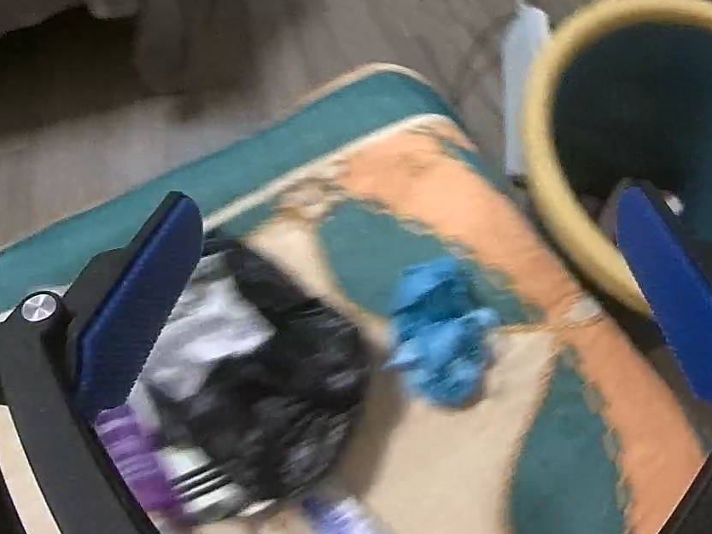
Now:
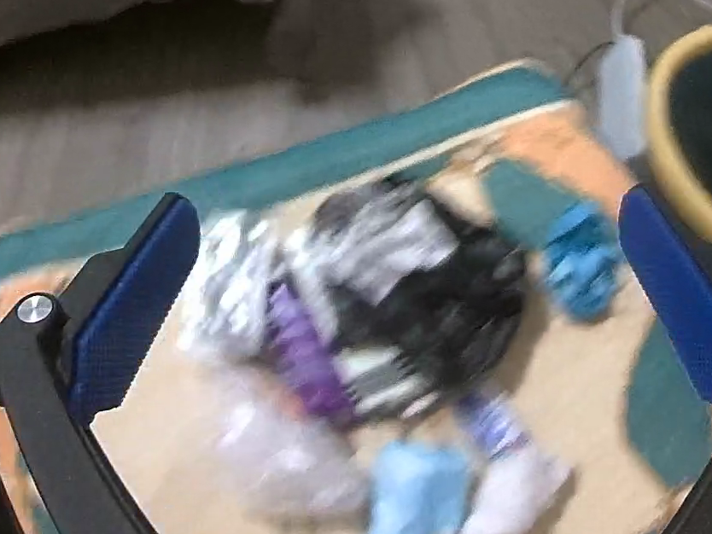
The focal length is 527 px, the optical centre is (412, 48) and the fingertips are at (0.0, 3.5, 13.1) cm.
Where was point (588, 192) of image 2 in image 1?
[453, 236]
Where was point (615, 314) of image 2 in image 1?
[489, 395]
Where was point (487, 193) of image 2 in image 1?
[323, 246]
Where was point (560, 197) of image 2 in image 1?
[416, 245]
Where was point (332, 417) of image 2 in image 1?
[171, 514]
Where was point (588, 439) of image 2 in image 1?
out of view
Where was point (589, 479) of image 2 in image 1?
out of view
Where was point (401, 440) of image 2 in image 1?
out of view
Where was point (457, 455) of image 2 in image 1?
out of view
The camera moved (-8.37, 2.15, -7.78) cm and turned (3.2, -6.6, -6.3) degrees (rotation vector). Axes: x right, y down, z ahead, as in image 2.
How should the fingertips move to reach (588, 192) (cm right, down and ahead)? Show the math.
Match in image 1: (453, 236)
Lens distortion: too large to triangulate
Estimated depth ≈ 35.4 cm
Right of the camera ≈ 12.6 cm
Down from the camera ≈ 10.4 cm
Offset = (right, down, depth) - fingertips = (12.6, 10.4, 35.4) - (0.0, 3.5, 13.1) = (12.6, 6.9, 22.3) cm
Is that point where the fingertips would close? no
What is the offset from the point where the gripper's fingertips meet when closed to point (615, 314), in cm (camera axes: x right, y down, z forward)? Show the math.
Match in image 1: (489, 395)
Lens distortion: too large to triangulate
Estimated depth ≈ 28.2 cm
Right of the camera ≈ 12.7 cm
Down from the camera ≈ 16.7 cm
Offset = (right, down, depth) - fingertips = (12.7, 16.7, 28.2) - (0.0, 3.5, 13.1) = (12.7, 13.2, 15.1) cm
Is that point where the fingertips would close? no
